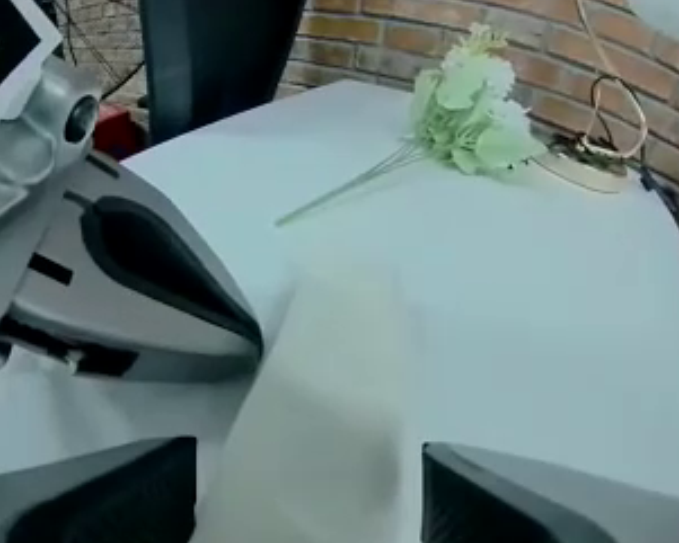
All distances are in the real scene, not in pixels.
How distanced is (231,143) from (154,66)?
121mm

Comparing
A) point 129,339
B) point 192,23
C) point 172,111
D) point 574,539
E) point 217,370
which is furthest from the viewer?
point 172,111

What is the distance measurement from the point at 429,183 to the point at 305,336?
0.724ft

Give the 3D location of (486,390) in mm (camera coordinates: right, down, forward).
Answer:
(77, 61, 166)

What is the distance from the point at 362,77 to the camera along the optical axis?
69.0cm

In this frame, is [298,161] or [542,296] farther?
[298,161]

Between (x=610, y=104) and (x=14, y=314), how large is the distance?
76.8cm

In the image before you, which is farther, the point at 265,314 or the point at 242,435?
the point at 265,314

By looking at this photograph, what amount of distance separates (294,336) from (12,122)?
15.2 cm

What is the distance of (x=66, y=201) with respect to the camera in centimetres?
9.5

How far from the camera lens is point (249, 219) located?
0.834 ft

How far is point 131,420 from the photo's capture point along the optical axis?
13.3 centimetres

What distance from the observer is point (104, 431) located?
127 mm

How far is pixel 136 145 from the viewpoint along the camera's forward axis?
1.168 m

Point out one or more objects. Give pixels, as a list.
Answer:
- case (316, 451)

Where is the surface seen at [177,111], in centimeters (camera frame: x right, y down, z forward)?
(-19.3, -19.6, 36.4)

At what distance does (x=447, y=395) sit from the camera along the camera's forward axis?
162 mm

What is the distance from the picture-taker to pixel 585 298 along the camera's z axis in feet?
0.746
